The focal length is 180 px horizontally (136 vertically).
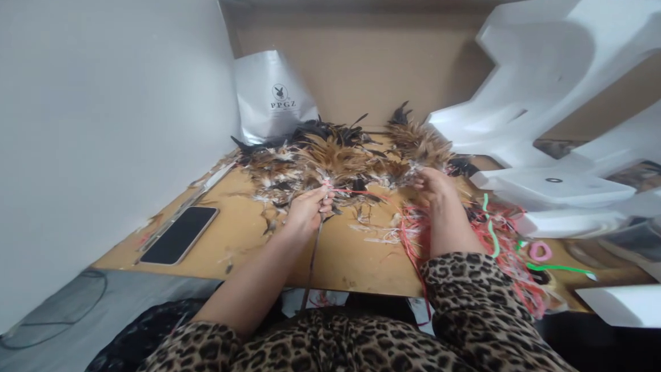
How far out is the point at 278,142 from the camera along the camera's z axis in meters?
0.657

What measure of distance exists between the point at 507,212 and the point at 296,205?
1.632 feet

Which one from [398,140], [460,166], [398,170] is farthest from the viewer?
[398,140]

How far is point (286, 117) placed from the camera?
0.585 metres

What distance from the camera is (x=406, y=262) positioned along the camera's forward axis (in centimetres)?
36.6

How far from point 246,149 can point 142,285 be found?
3.452ft

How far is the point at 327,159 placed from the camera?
0.331m

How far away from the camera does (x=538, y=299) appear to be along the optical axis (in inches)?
12.27

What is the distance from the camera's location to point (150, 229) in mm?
416

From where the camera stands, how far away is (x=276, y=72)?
476 millimetres

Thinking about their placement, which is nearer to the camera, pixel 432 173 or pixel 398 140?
pixel 432 173

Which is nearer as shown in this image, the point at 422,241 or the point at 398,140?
the point at 422,241

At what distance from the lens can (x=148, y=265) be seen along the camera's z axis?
356 mm

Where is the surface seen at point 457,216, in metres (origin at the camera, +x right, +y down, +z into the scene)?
(0.235, 0.074, 0.340)

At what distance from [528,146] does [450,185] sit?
47.9 centimetres

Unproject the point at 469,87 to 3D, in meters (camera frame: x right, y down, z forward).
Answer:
(0.518, -0.490, 0.652)

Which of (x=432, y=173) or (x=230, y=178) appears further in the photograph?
(x=230, y=178)

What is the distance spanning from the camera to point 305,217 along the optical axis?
11.81 inches

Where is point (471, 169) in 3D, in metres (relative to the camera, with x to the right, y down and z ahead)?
(0.460, -0.071, 0.584)

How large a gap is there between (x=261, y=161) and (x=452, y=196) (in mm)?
512

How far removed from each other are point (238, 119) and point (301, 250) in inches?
23.71

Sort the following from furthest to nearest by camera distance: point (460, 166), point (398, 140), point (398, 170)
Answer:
point (398, 140) > point (460, 166) > point (398, 170)

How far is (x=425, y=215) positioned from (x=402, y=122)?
54.2cm
